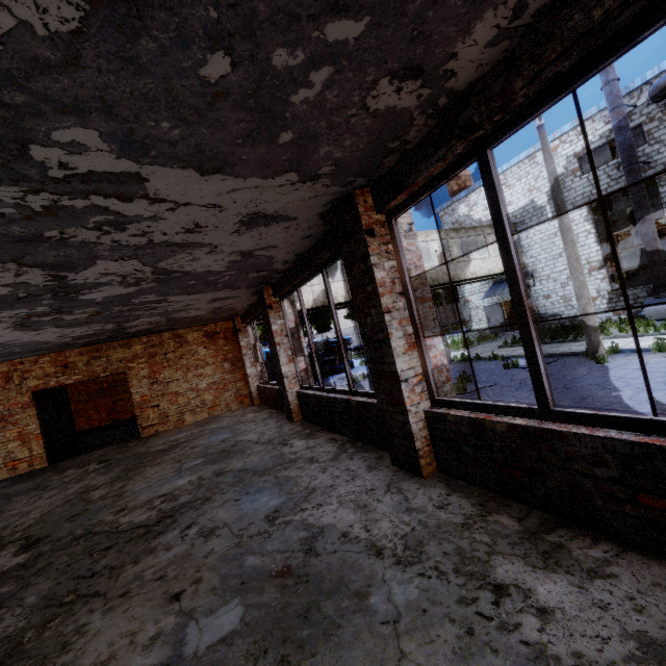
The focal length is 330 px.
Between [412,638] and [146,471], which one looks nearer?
[412,638]

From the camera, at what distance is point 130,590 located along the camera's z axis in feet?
9.30

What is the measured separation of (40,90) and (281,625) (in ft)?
10.7

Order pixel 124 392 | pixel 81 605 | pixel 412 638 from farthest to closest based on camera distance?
1. pixel 124 392
2. pixel 81 605
3. pixel 412 638

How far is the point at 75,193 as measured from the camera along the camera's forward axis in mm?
2510

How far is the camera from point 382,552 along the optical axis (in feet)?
8.41

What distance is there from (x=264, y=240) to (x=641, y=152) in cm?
2094

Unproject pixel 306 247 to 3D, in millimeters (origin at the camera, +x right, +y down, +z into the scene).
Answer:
(-425, -1375, 5332)

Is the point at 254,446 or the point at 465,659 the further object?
the point at 254,446

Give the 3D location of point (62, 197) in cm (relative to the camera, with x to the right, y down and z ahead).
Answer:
(-205, -103, 252)

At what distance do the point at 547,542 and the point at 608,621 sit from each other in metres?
0.61

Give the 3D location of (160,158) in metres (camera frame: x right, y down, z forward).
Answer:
(-1.22, -1.23, 2.35)

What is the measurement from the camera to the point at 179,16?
1444 millimetres

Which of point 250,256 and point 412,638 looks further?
point 250,256

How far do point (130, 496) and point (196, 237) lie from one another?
4.22 m

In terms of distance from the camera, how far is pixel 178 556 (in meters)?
3.19

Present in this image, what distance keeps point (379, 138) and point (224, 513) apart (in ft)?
13.8

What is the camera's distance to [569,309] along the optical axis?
20.4m

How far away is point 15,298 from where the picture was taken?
4.48m

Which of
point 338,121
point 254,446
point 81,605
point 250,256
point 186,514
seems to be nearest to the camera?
point 338,121

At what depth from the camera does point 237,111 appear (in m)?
2.08

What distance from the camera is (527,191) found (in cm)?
2122

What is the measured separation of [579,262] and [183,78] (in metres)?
13.8
